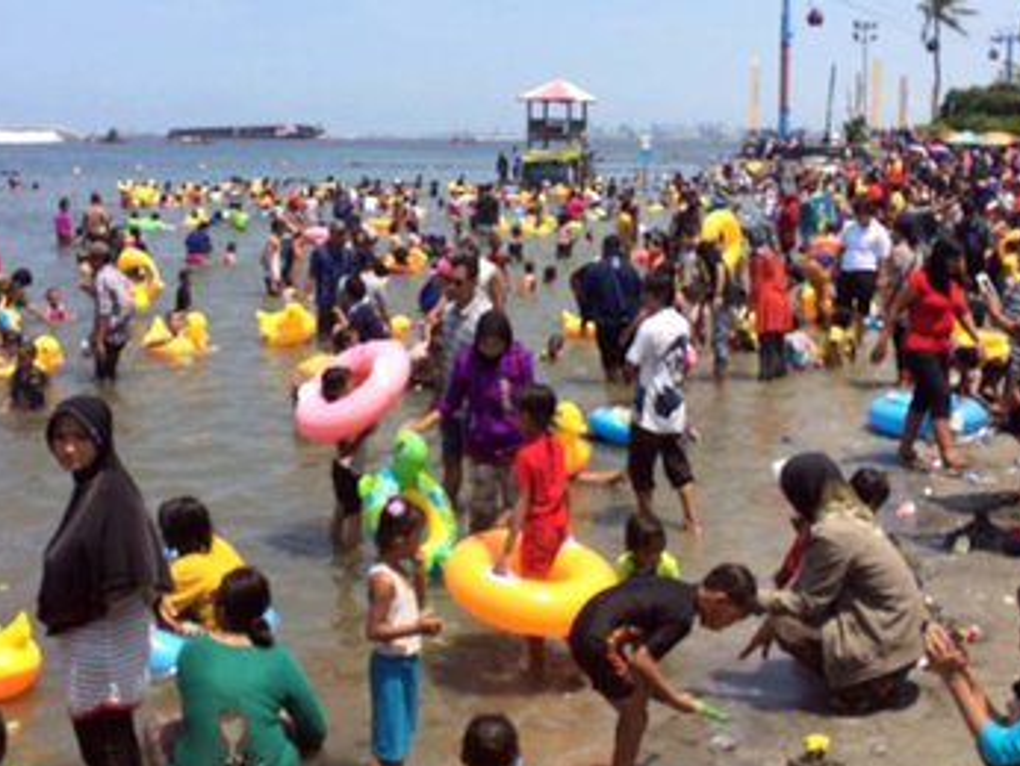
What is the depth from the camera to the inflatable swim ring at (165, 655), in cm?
633.6
